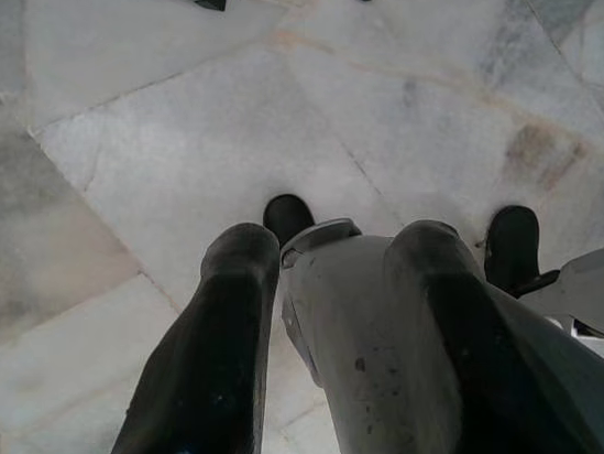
distance camera the floor at x=144, y=165 22.6 inches
What is the true 3D distance from the point at x=391, y=251 to the floor at x=144, y=165? 20.7 inches
How far away from the viewer does the point at x=307, y=404 sit? 24.4 inches
